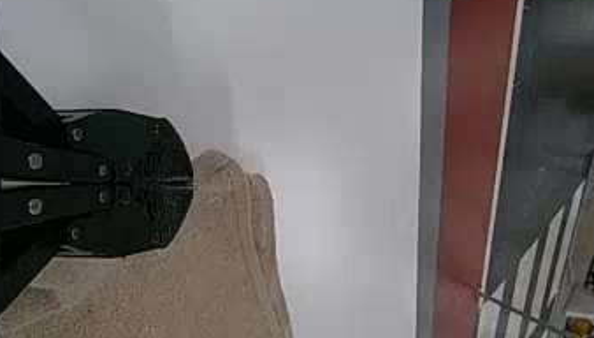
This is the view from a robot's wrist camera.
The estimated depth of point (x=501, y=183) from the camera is 3.0 meters.
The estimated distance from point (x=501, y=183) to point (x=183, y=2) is 3.3 meters.
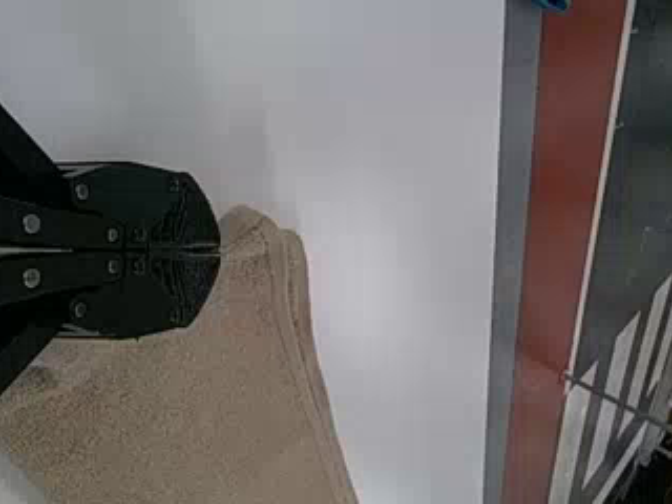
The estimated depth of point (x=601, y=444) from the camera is 4.7 meters.
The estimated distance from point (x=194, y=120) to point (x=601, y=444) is 5.8 meters.
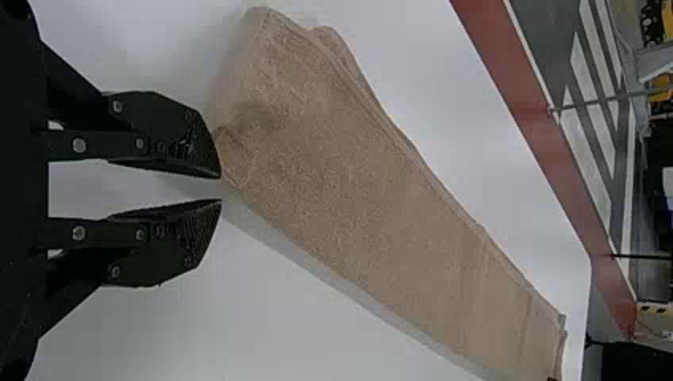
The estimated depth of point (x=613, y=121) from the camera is 5.1 meters.
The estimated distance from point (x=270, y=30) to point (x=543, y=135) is 3.4 meters.
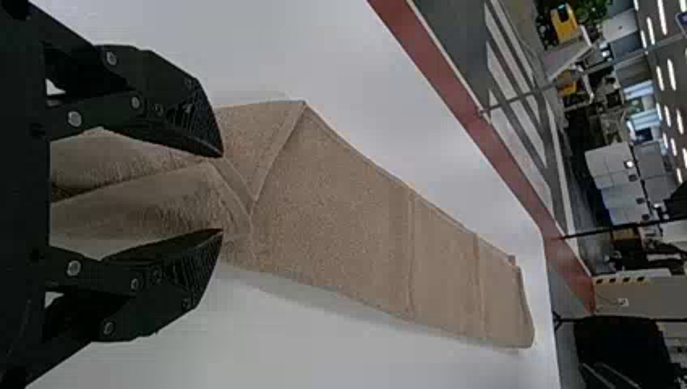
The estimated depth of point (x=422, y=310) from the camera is 0.4 meters.
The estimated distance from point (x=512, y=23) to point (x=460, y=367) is 7.1 meters.
